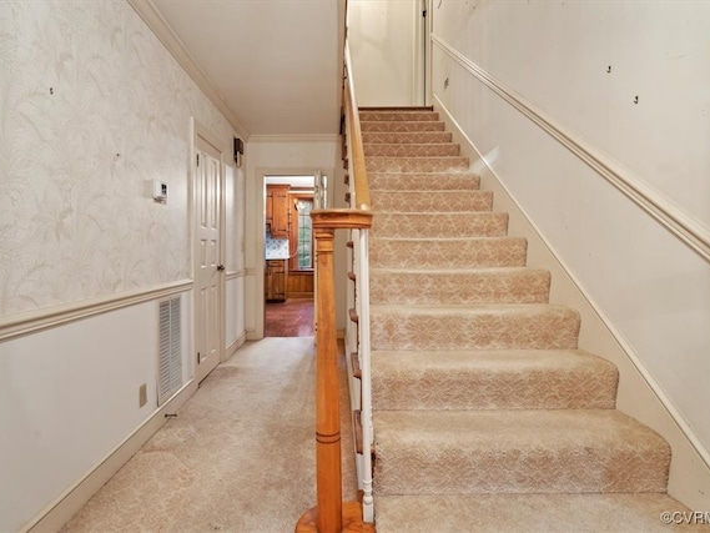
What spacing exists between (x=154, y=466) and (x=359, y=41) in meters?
5.47

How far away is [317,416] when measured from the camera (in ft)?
4.20

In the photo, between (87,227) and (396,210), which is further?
(396,210)

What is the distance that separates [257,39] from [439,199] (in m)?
1.61

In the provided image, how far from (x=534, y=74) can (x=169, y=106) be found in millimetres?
2244

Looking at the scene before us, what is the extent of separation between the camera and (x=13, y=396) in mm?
1223

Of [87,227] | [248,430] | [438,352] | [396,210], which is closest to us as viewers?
[87,227]

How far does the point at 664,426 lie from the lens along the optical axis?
4.79ft

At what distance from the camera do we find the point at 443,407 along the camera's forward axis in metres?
1.70

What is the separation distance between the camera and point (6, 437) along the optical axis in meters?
1.20

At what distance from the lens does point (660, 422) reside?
58.2 inches

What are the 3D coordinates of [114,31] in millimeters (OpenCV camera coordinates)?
(-1135, -1104, 1784)

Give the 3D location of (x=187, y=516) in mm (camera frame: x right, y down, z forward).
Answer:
(-659, 981, 1502)

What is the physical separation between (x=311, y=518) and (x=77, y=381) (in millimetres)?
1068

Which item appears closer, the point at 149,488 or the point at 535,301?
the point at 149,488

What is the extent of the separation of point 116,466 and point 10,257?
44.5 inches

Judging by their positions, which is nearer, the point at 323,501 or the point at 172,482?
the point at 323,501

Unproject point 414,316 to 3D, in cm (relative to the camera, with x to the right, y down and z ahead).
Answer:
(29, 25, 193)

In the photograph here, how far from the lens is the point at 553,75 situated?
2.19 meters

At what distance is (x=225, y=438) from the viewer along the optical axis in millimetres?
2140

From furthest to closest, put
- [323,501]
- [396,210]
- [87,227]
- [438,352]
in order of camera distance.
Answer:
[396,210] → [438,352] → [87,227] → [323,501]

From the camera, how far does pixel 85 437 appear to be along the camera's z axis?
1577 mm

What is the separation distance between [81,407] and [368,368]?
47.4 inches
